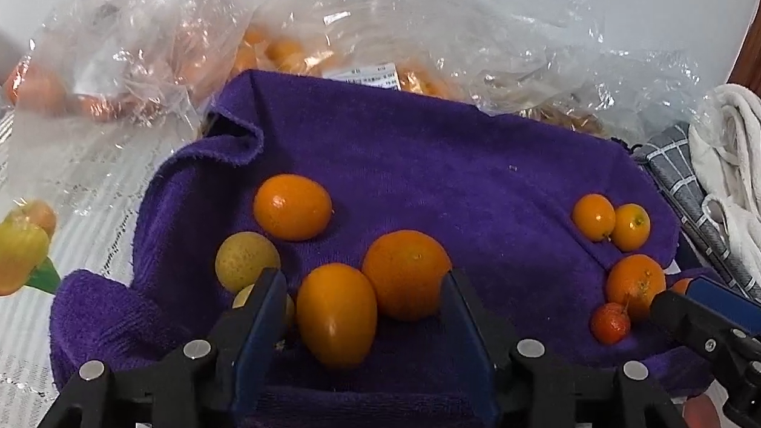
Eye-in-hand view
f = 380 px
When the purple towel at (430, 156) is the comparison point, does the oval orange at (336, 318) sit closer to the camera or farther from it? closer
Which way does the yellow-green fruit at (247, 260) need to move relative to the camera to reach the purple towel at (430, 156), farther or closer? farther
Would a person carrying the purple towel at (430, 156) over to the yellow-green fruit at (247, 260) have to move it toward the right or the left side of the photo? left
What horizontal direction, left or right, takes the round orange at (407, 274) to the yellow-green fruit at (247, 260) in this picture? left
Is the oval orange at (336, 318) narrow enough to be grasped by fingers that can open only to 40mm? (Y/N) Y
